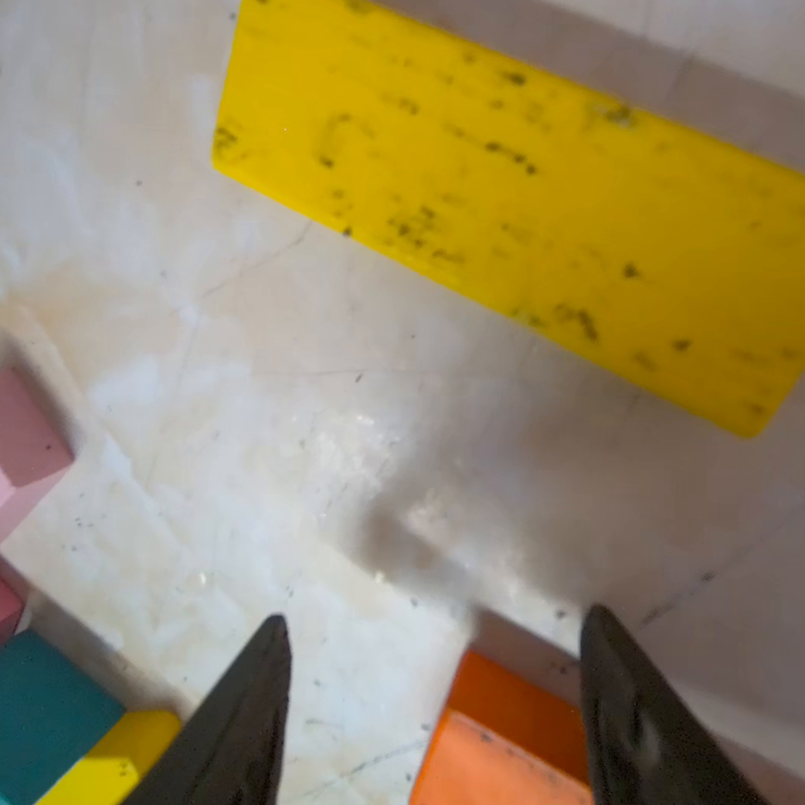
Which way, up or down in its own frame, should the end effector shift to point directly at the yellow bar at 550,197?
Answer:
up
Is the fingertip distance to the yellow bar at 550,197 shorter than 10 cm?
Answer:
yes
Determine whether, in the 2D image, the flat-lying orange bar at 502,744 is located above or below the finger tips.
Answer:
below
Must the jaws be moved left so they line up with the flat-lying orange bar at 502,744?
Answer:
no
